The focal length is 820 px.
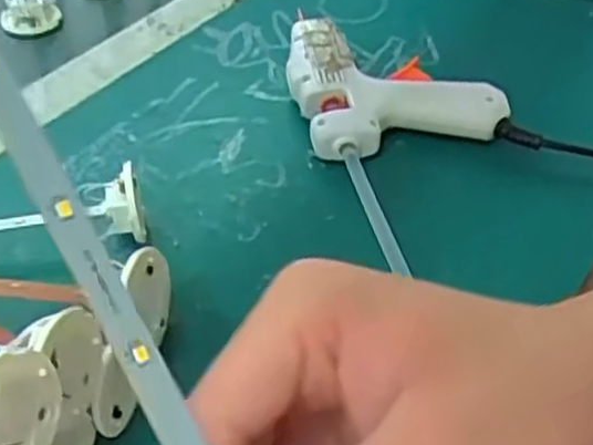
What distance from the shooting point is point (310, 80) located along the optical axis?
0.462 meters

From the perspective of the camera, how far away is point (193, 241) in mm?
408

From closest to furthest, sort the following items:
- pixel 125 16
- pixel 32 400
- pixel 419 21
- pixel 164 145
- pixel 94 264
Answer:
pixel 94 264, pixel 32 400, pixel 164 145, pixel 419 21, pixel 125 16

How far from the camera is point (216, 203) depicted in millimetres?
425

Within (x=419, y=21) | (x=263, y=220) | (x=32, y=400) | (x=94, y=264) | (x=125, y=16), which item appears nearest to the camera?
(x=94, y=264)

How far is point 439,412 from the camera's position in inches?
6.86

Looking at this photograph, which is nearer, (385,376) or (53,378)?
(385,376)

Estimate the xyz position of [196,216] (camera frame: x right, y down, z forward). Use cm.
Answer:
(-5.1, -0.3, 42.0)

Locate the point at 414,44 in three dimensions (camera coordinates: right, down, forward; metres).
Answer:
(0.077, -0.116, 0.536)

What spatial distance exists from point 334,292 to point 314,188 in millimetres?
238

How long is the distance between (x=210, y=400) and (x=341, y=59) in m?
0.330

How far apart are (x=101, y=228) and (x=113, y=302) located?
227 millimetres

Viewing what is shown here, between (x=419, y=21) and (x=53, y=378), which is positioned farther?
(x=419, y=21)

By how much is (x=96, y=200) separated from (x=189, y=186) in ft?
0.181

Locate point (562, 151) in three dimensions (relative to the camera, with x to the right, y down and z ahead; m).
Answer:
(0.144, -0.039, 0.441)

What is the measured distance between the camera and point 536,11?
0.574 metres

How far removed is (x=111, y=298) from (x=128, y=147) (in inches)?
11.64

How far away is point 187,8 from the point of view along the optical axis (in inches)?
22.05

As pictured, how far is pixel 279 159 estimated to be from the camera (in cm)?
44.7

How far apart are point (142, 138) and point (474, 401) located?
1.065ft

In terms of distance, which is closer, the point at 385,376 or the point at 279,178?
the point at 385,376

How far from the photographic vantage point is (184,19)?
55.5 cm

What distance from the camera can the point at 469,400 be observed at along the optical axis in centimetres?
17.5
